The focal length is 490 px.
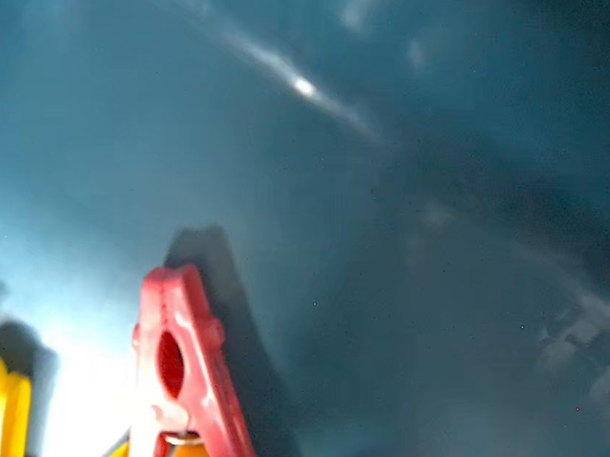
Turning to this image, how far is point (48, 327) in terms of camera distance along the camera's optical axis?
0.308ft

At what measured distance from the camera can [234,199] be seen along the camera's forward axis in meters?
0.093

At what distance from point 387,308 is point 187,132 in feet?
0.161

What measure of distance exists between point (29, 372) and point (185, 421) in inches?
1.46

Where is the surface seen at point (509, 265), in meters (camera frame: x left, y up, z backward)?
(-0.036, -0.007, -0.098)

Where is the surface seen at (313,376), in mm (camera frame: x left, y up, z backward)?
(-1, -28, -98)

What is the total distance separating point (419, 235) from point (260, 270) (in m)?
0.030

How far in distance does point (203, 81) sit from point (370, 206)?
37mm

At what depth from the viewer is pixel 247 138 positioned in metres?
0.092

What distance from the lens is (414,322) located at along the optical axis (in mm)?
98

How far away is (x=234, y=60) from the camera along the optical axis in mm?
90

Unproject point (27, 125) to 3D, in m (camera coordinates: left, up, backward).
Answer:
(0.054, 0.019, -0.089)

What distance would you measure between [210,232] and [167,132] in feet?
0.064

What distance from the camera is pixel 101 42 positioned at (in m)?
0.088

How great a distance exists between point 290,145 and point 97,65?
1.50 inches

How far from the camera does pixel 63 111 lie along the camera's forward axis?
0.292 ft

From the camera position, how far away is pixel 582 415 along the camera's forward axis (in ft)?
0.333

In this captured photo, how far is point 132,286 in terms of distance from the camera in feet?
0.309
